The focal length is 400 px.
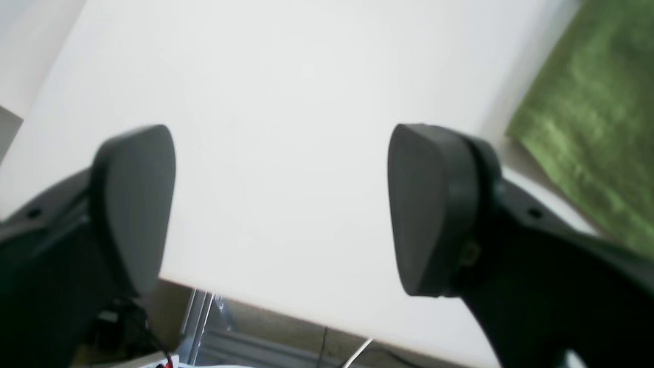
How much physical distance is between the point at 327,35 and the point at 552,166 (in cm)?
16.2

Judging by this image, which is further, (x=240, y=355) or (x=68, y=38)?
(x=240, y=355)

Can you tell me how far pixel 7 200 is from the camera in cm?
28.3

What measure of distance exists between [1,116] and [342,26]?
1.819ft

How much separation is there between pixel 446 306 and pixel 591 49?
15.7 cm

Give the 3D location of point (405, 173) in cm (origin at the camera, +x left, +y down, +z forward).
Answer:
(-1.9, -0.3, 9.8)

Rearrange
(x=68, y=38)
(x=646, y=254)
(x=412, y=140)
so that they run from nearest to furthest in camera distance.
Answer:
(x=412, y=140)
(x=646, y=254)
(x=68, y=38)

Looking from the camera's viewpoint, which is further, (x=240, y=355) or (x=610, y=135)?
(x=240, y=355)

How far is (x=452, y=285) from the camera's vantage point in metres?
0.09

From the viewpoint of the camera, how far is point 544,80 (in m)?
0.23

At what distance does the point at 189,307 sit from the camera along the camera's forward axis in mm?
1024

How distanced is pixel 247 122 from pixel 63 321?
21.0 cm

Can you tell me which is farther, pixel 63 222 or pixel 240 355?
pixel 240 355

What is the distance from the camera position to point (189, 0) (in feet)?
1.04

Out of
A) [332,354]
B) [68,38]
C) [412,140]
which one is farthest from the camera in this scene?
[332,354]

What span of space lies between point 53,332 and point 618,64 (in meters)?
0.26

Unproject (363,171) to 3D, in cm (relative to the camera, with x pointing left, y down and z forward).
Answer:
(-2.1, -0.7, 23.9)

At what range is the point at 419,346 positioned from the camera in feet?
0.67

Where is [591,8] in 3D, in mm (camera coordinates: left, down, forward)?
(-146, -98, 232)

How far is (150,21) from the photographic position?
31.6cm

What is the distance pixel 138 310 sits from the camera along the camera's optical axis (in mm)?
1063

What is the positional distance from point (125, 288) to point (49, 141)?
10.87 inches

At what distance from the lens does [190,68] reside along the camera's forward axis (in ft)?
0.97
